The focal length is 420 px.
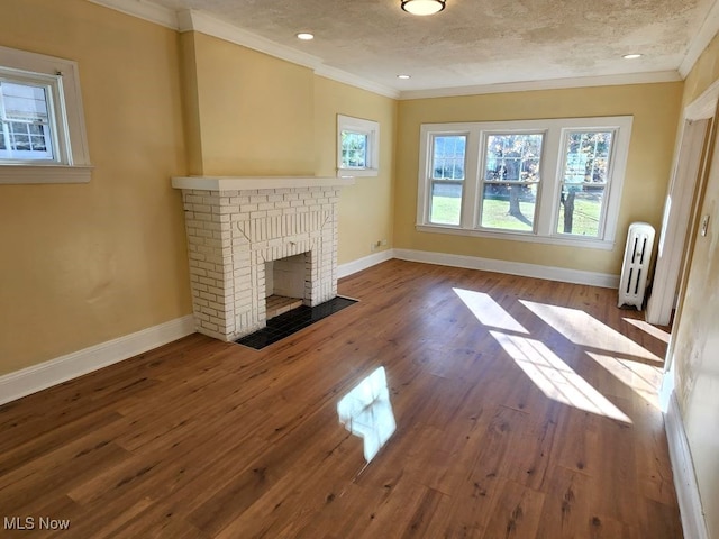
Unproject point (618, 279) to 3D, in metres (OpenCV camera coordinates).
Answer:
(3.26, 0.12, 5.28)

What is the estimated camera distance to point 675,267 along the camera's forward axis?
12.7 feet

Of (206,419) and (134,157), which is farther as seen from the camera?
(134,157)

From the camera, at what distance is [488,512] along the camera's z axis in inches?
73.4

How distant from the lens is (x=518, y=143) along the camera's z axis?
223 inches

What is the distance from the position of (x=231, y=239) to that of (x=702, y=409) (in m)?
3.15

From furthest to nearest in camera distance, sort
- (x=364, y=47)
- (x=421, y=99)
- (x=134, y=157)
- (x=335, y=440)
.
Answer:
(x=421, y=99), (x=364, y=47), (x=134, y=157), (x=335, y=440)

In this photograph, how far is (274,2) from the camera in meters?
2.89

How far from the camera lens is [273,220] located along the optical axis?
383 cm

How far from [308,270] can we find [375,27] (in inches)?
91.9

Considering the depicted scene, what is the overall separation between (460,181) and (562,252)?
1.72 m

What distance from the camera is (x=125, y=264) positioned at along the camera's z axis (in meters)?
3.17

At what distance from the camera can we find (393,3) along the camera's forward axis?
2.85 meters

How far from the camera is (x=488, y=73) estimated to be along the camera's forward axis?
16.0 feet

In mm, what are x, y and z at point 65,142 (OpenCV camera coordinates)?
(-1905, -827, 2719)

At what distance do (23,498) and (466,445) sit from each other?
2.16 m

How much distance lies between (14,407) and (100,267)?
1.00m

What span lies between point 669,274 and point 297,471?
3817 mm

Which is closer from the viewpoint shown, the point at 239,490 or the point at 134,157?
the point at 239,490

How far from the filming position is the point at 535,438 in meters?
2.38

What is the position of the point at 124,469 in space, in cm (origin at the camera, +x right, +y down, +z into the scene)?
(-117, 100, 208)

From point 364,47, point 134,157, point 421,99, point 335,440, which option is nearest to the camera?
point 335,440
